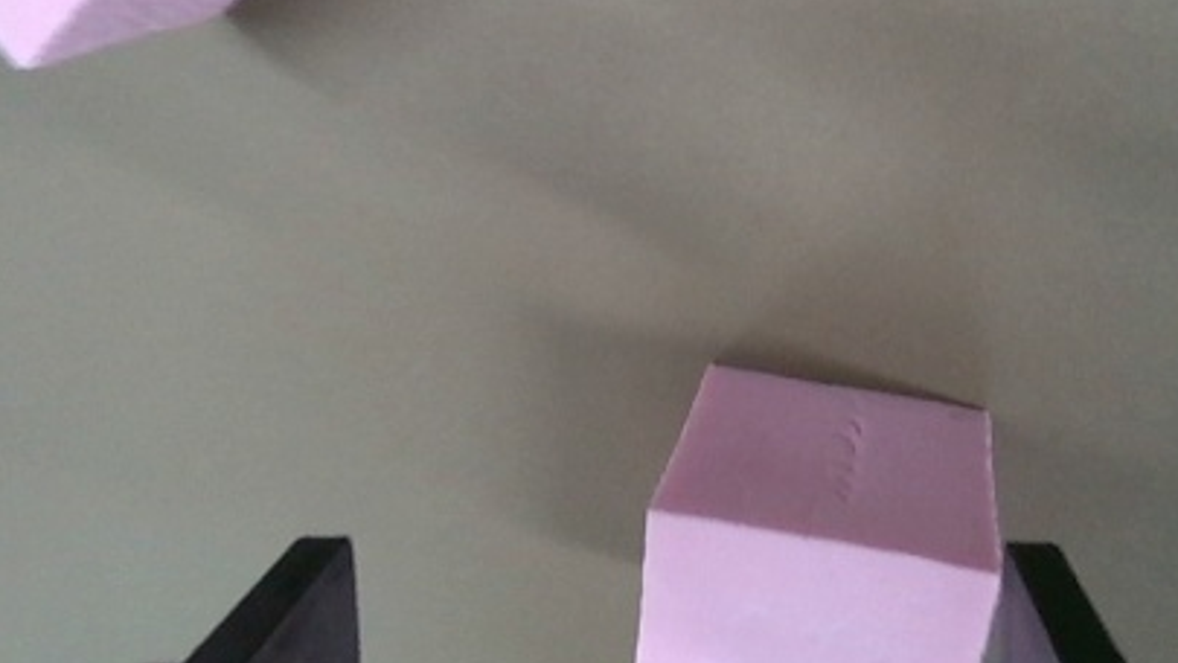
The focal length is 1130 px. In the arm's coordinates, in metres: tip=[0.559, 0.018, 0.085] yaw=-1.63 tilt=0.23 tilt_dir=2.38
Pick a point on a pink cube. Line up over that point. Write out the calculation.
Pink cube: at (812, 606)
Spot straight below the gripper: (763, 349)
Gap right in the picture ≈ 0.016 m
Gap up in the picture ≈ -0.023 m
Picture right, in the arm's axes = (cos(yaw), sin(yaw)) = (cos(-1.63), sin(-1.63)) = (-0.059, -0.998)
Picture up, in the arm's axes = (-sin(yaw), cos(yaw)) = (0.998, -0.059)
Move = gap right × picture right + gap up × picture up = 0.016 × (-0.059, -0.998) + (-0.023) × (0.998, -0.059) = (-0.024, -0.015) m
Goal = tip + move = (0.559, 0.018) + (-0.024, -0.015) = (0.535, 0.003) m
Distance to move = √((-0.024)² + (-0.015)²) = 0.028 m
Lined up already (within 0.02 m)? 0.028 ≥ 0.02, so no
